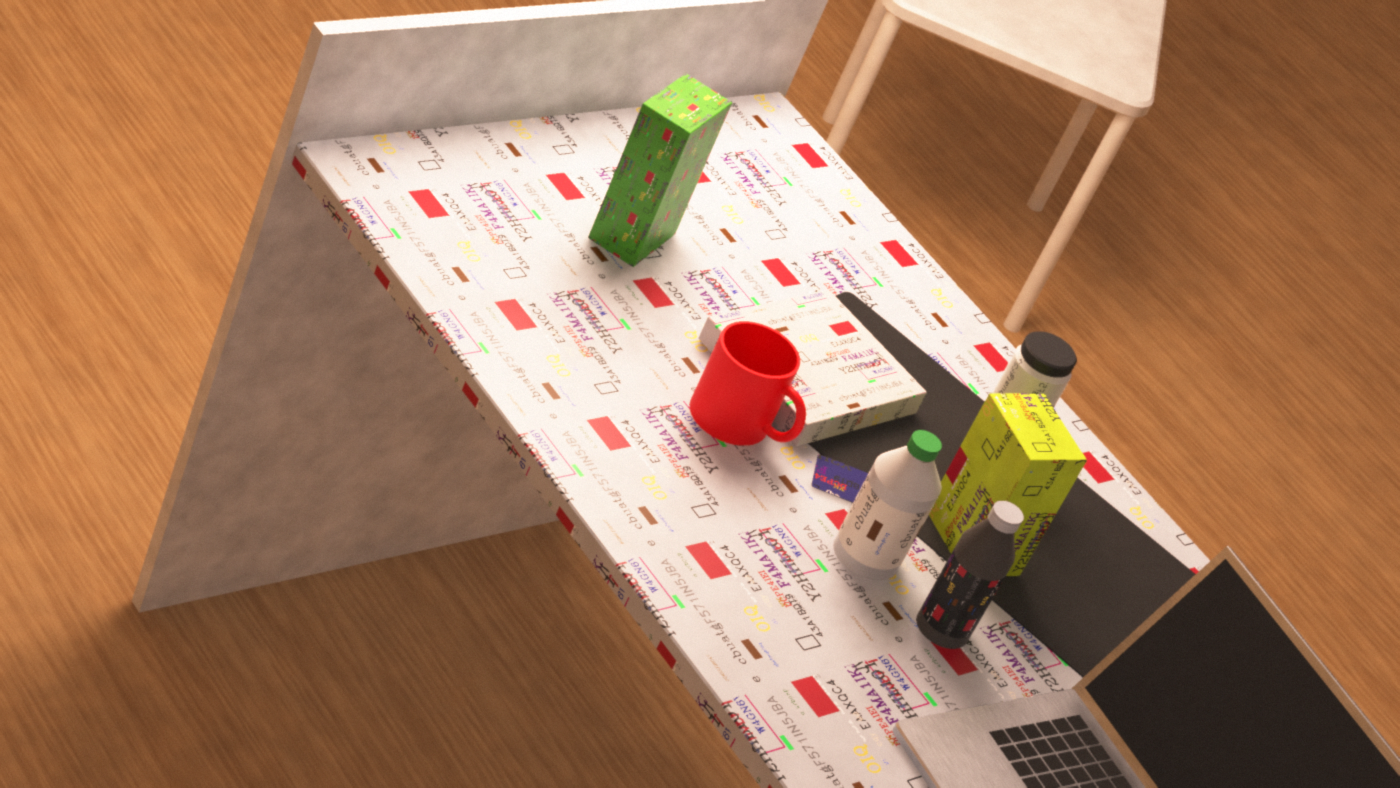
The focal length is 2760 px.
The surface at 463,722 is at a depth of 333 cm.
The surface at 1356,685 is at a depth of 401 cm.
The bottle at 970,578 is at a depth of 257 cm.
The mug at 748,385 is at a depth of 270 cm.
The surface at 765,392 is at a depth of 270 cm.
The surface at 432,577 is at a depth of 350 cm.
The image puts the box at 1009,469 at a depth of 264 cm.
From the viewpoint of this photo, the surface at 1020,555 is 272 cm away.
